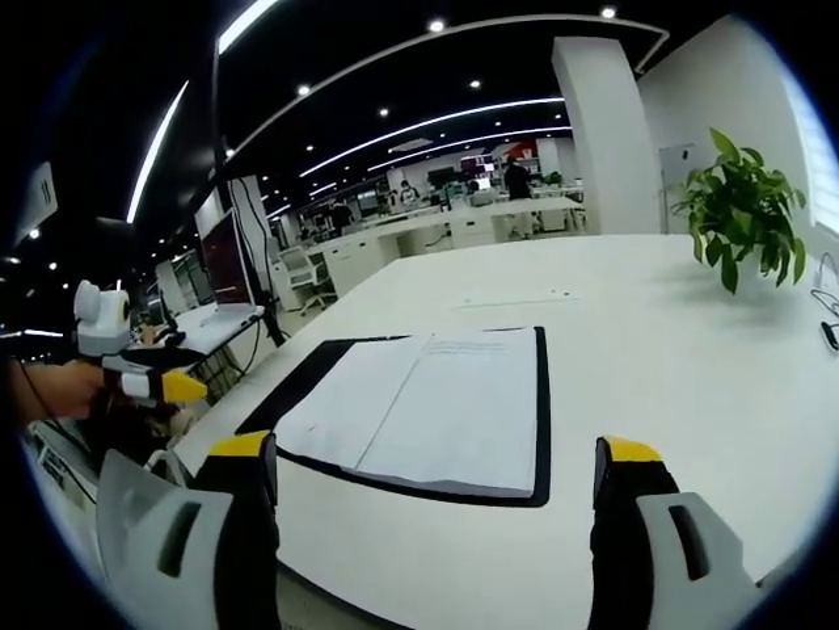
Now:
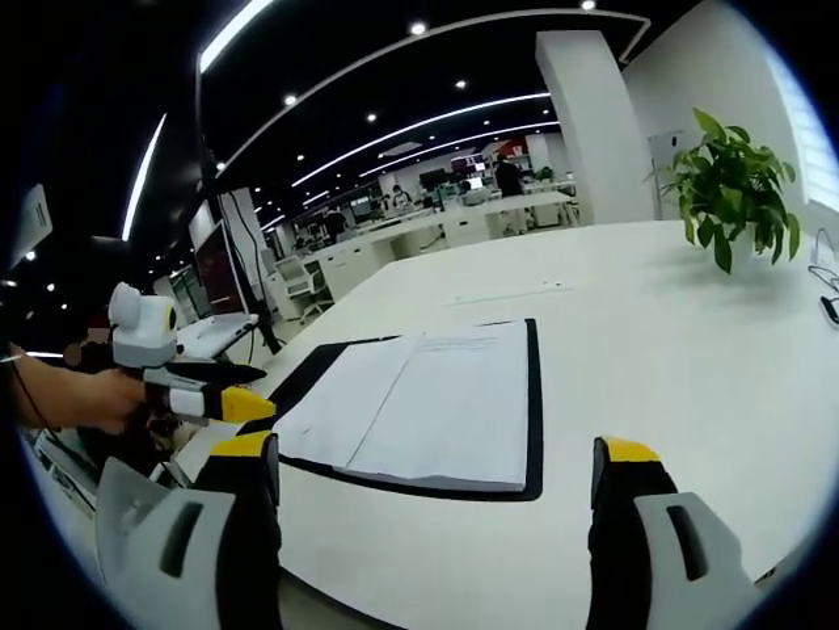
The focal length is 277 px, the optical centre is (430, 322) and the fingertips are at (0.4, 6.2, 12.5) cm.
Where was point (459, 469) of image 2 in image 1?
[468, 474]
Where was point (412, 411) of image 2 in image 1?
[421, 414]
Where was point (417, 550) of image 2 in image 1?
[425, 552]
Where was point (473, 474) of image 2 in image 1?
[482, 479]
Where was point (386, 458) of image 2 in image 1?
[395, 460]
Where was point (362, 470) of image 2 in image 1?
[371, 472]
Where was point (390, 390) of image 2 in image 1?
[398, 391]
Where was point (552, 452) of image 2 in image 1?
[559, 459]
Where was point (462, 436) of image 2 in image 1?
[471, 441]
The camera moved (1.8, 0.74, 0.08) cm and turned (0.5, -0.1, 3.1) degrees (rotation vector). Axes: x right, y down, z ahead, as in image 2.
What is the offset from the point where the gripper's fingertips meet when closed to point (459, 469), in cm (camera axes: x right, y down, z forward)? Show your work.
In image 1: (468, 474)
Lens distortion: too large to triangulate
Depth ≈ 23.0 cm
Right of the camera ≈ 2.7 cm
Down from the camera ≈ 13.7 cm
From the fingertips = (right, down, depth) − fingertips = (2.7, 13.7, 23.0) − (0.4, 6.2, 12.5) = (2.3, 7.5, 10.5) cm
Would closing now pinch that exact spot? no
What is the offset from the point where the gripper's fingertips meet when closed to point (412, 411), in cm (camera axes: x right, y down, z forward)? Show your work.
In image 1: (421, 414)
Lens distortion: small
Corrected for the turn = (421, 414) rotated by (-0.5, 0.1, -3.1) degrees = (427, 417)
Shift in x = 427 − 412 = 15 px
Pixels from centre = 427 − 430 = -3 px
Depth = (focal length × move right − pixels from centre × move ahead) ÷ shift = (277 × 1.8 − (-3) × 0.08) ÷ 15 = (498.6 − (-0.24)) ÷ 15 = 498.84 ÷ 15 = 33.3 cm
Right of the camera ≈ -2.3 cm
Down from the camera ≈ 11.1 cm
From the fingertips = (right, down, depth) − fingertips = (-2.3, 11.1, 33.3) − (0.4, 6.2, 12.5) = (-2.7, 4.9, 20.8) cm
Would closing now pinch that exact spot? no
